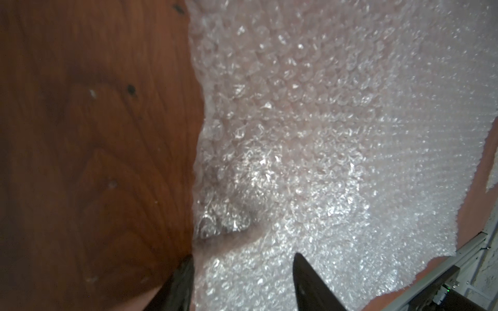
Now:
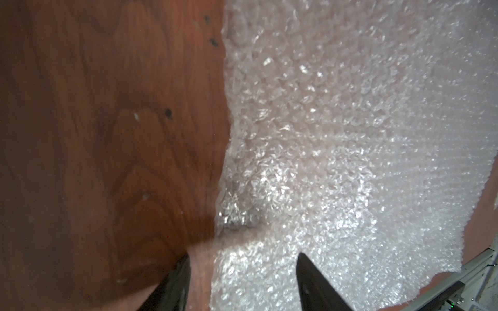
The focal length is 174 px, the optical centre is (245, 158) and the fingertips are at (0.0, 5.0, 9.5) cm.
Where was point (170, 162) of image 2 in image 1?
[138, 145]
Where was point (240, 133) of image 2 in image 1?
[215, 112]
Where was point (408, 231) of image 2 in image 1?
[402, 216]
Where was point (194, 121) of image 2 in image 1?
[163, 99]
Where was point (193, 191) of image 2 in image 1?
[167, 178]
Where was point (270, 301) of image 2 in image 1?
[261, 294]
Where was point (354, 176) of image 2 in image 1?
[344, 159]
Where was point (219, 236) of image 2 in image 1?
[200, 226]
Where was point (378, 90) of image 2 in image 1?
[364, 66]
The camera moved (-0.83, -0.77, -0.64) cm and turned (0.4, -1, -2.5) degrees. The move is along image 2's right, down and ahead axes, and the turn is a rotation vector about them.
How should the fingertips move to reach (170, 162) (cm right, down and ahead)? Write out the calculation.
Match in image 1: (138, 145)
Lens distortion: small
With the camera's turn undone = (138, 145) rotated by (-0.4, 1, 2.5) degrees = (143, 142)
Shift in x = 143 − 170 = -27 px
Pixels from centre = 143 − 245 = -102 px
Depth = (focal length × move right − pixels from centre × move ahead) ÷ shift = (174 × (-0.83) − (-102) × (-0.64)) ÷ (-27) = (-144.42 − 65.28) ÷ (-27) = -209.7 ÷ (-27) = 7.8 cm
Right of the camera = (x − centre x) × depth ÷ focal length = (170 − 245) × 7.8 ÷ 174 = -3.4 cm
Down from the camera = (y − centre y) × depth ÷ focal length = (162 − 158) × 7.8 ÷ 174 = 0.2 cm
Offset = (right, down, depth) − fingertips = (-3.4, 0.2, 7.8) − (0.0, 5.0, 9.5) = (-3.4, -4.8, -1.7) cm
Between the fingers? no
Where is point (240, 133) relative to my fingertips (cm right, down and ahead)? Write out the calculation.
Match in image 1: (215, 112)
Lens distortion: small
With the camera's turn undone = (215, 112) rotated by (-0.4, 1, 2.5) degrees = (220, 112)
Shift in y = 112 − 133 = -21 px
Pixels from centre = 112 − 158 = -46 px
Depth = (focal length × move down − pixels from centre × move ahead) ÷ shift = (174 × (-0.77) − (-46) × (-0.64)) ÷ (-21) = (-133.98 − 29.44) ÷ (-21) = -163.42 ÷ (-21) = 7.8 cm
Right of the camera = (x − centre x) × depth ÷ focal length = (240 − 245) × 7.8 ÷ 174 = -0.2 cm
Down from the camera = (y − centre y) × depth ÷ focal length = (133 − 158) × 7.8 ÷ 174 = -1.1 cm
Offset = (right, down, depth) − fingertips = (-0.2, -1.1, 7.8) − (0.0, 5.0, 9.5) = (-0.2, -6.1, -1.7) cm
Between the fingers? no
